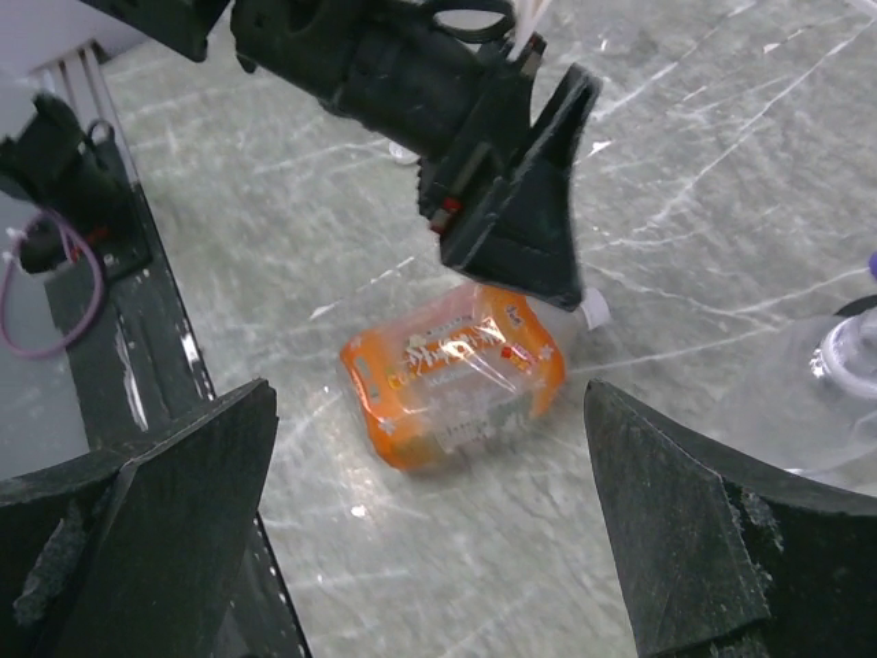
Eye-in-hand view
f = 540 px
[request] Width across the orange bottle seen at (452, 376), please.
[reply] 11.3 centimeters.
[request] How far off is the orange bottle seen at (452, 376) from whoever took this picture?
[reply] 36.9 centimeters.
